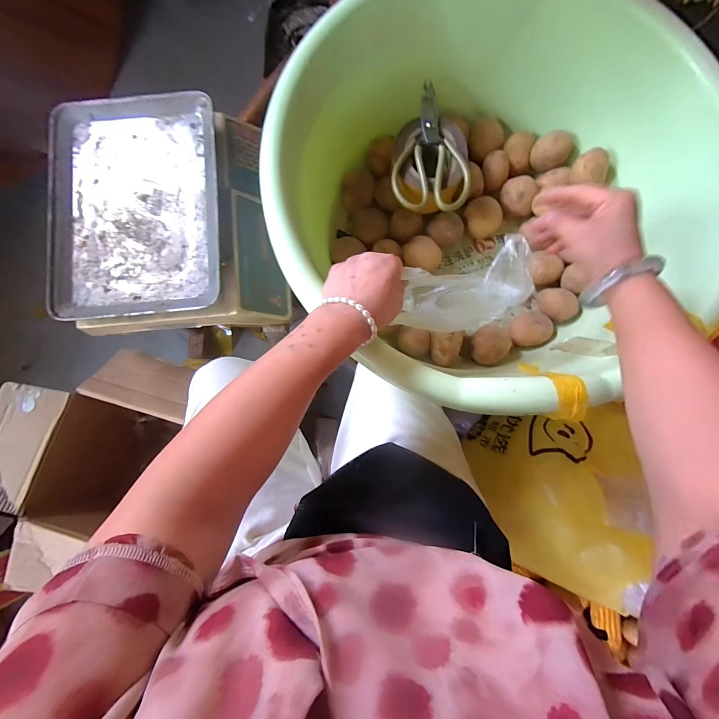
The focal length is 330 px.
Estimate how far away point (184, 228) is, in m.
0.451
